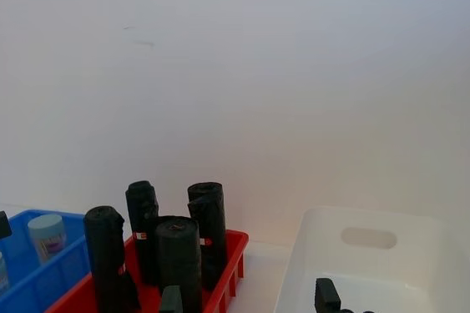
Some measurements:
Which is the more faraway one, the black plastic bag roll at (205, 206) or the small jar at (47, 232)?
small jar
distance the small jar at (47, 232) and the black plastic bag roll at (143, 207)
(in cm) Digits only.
18.5
